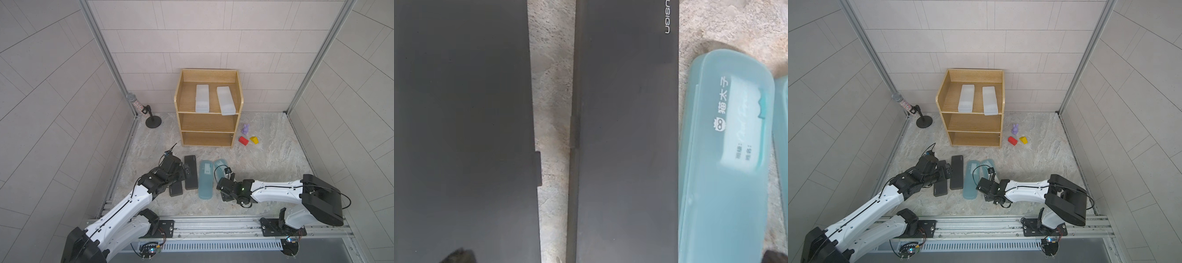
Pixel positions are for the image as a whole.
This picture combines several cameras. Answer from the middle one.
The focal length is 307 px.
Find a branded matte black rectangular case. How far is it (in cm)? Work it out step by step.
Location: (623, 134)
Edges: (570, 142), (677, 142)
Size in pixels = 677 - 570 = 107 px
Physical size: about 7.0 cm
Distance from the camera = focal length * physical size / size in pixels = 307 * 7.0 / 107 = 20.1 cm
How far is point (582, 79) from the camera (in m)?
0.18
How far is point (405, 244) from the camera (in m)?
0.14
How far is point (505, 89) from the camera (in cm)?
16.3
